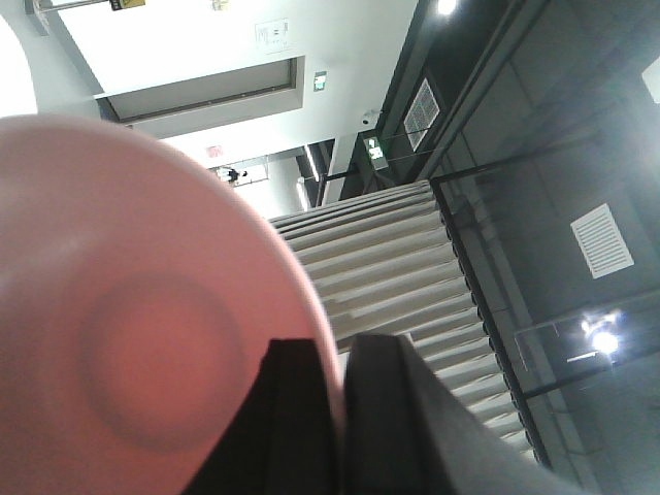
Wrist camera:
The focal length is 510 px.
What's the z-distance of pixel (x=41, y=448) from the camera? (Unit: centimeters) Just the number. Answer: 14.2
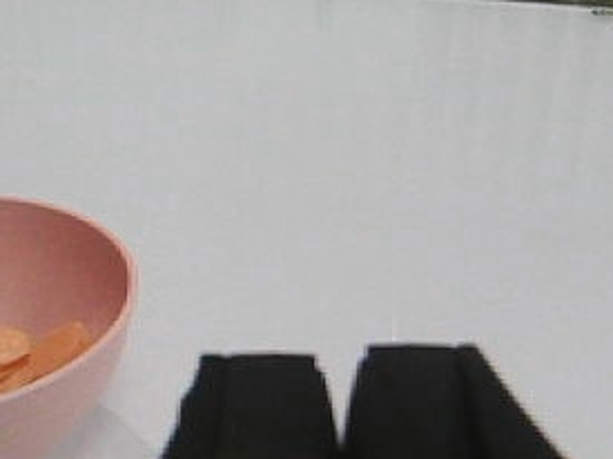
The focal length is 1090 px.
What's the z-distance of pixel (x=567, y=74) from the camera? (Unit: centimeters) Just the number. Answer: 74.3
